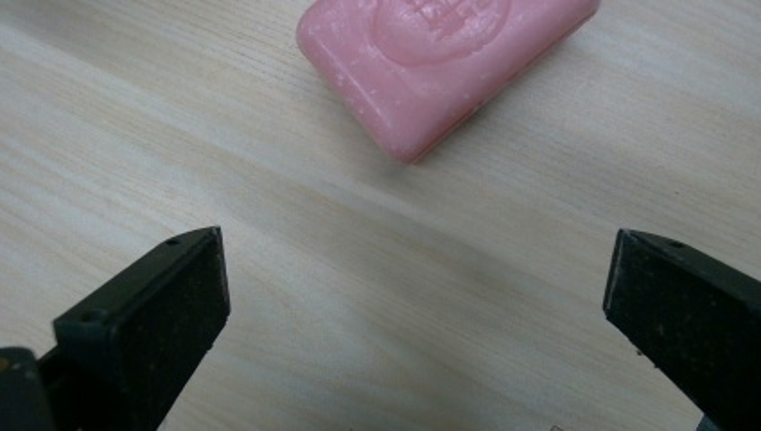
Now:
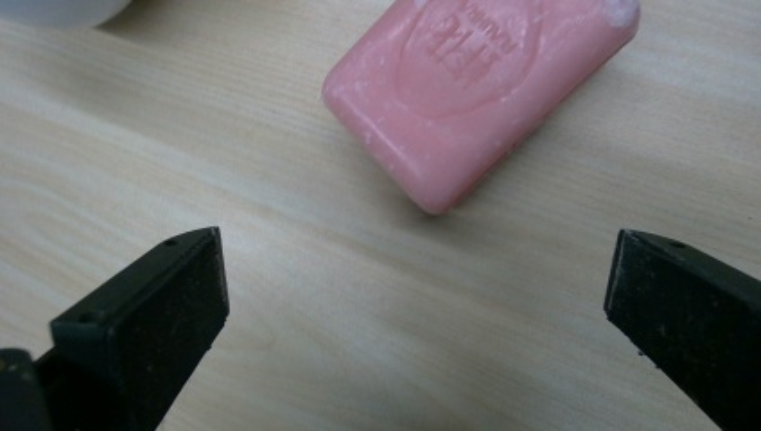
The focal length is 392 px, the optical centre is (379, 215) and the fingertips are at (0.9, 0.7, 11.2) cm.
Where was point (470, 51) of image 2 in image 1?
[447, 4]
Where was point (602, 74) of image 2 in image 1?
[563, 50]
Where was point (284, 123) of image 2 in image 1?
[252, 66]
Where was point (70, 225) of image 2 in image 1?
out of view
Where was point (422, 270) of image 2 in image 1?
[382, 224]
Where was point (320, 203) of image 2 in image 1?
[283, 152]
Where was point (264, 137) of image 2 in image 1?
[229, 79]
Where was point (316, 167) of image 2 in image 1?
[283, 115]
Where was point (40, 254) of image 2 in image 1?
out of view
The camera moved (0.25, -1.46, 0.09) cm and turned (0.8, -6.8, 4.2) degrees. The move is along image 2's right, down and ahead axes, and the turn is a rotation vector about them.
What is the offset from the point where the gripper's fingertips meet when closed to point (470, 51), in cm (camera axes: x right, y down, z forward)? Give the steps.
Match in image 1: (447, 4)
Lens distortion: small
With the camera's turn undone = (447, 4) rotated by (-0.8, 6.8, -4.2) degrees = (479, -1)
Disparity in y = -1 - 51 = -52 px
Pixels from centre = -1 - 215 = -216 px
Depth = (focal length * move down - pixels from centre * move ahead) / disparity = (392 * (-1.46) - (-216) * 0.09) / (-52) = (-572.32 - (-19.44)) / (-52) = -552.88 / (-52) = 10.6 cm
Right of the camera = (x - centre x) * depth / focal length = (470 - 379) * 10.6 / 392 = 2.5 cm
Down from the camera = (y - centre y) * depth / focal length = (51 - 215) * 10.6 / 392 = -4.4 cm
Offset = (right, down, depth) - fingertips = (2.5, -4.4, 10.6) - (0.9, 0.7, 11.2) = (1.6, -5.1, -0.6) cm
Between the fingers? no
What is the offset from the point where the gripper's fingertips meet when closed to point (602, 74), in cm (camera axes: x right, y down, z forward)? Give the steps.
Match in image 1: (563, 50)
Lens distortion: small
With the camera's turn undone = (563, 50) rotated by (-0.8, 6.8, -4.2) degrees = (608, 31)
Disparity in y = 31 - 74 = -43 px
Pixels from centre = 31 - 215 = -184 px
Depth = (focal length * move down - pixels from centre * move ahead) / disparity = (392 * (-1.46) - (-184) * 0.09) / (-43) = (-572.32 - (-16.56)) / (-43) = -555.76 / (-43) = 12.9 cm
Right of the camera = (x - centre x) * depth / focal length = (602 - 379) * 12.9 / 392 = 7.3 cm
Down from the camera = (y - centre y) * depth / focal length = (74 - 215) * 12.9 / 392 = -4.6 cm
Offset = (right, down, depth) - fingertips = (7.3, -4.6, 12.9) - (0.9, 0.7, 11.2) = (6.4, -5.3, 1.7) cm
Between the fingers? no
